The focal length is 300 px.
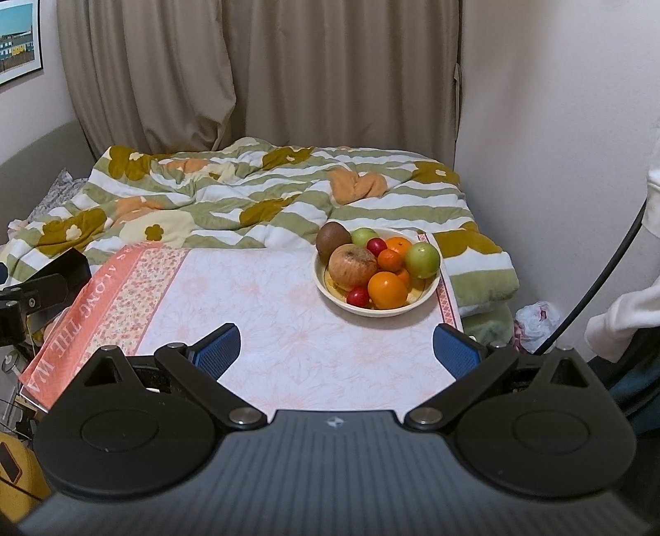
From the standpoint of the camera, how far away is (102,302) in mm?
446

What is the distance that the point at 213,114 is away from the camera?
1307mm

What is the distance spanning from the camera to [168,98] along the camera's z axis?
1.255 metres

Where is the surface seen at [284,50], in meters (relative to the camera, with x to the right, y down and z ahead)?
(-0.243, -0.991, 1.249)

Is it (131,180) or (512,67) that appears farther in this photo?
(131,180)

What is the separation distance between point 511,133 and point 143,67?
1.691 m

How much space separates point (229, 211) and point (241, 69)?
2.708 ft

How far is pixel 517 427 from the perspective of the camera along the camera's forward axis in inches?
1.83

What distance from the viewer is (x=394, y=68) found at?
130.1cm

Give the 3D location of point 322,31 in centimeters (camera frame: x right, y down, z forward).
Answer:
(-5.8, -106.0, 118.7)

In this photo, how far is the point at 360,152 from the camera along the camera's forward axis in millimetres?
1397

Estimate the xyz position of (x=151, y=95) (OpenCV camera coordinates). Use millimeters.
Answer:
(-947, -819, 1235)

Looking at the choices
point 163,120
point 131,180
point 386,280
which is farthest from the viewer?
point 163,120

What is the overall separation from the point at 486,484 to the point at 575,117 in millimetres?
876

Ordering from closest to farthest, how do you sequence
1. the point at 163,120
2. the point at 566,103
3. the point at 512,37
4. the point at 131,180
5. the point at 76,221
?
the point at 566,103
the point at 512,37
the point at 76,221
the point at 131,180
the point at 163,120

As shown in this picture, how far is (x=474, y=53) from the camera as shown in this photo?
1.025 metres

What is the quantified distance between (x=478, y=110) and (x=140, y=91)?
5.384 feet

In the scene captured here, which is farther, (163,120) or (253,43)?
(163,120)

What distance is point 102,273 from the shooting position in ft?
1.604

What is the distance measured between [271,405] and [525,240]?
0.913 m

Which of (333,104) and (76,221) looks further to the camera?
(333,104)

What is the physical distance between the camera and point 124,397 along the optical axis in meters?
0.053

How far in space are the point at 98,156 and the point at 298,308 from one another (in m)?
1.823
